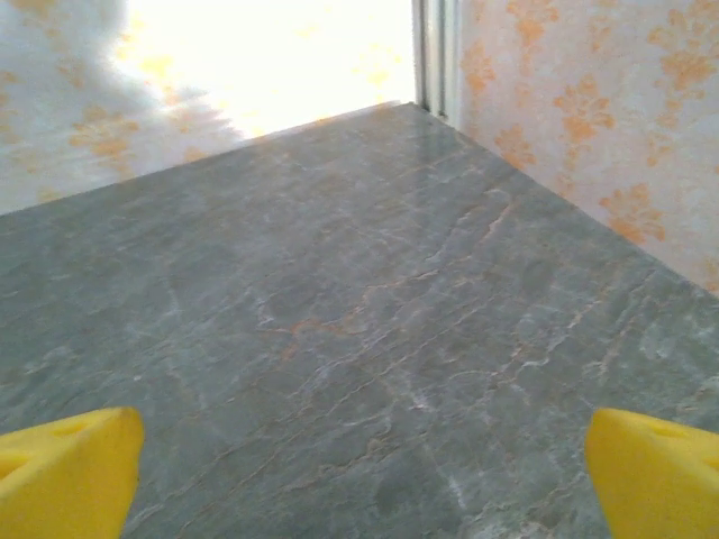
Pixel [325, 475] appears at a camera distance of 182 millimeters.
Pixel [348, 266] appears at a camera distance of 283 millimeters.
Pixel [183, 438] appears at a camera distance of 201 millimeters.
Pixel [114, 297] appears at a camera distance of 285 millimeters.
